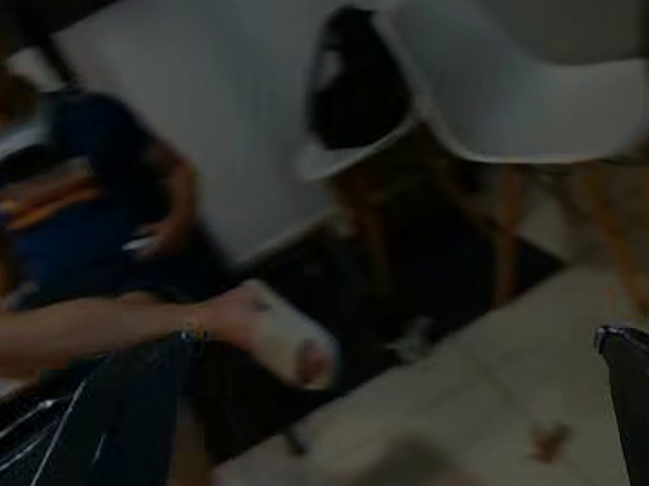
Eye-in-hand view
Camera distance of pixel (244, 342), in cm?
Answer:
105.8 centimetres
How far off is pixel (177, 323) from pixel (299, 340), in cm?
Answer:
20.2 centimetres
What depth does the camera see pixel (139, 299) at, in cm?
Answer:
121.0 centimetres
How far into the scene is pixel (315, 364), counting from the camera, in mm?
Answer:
1007 millimetres
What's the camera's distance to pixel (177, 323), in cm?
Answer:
107.9 centimetres
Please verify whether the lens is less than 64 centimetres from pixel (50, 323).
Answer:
No
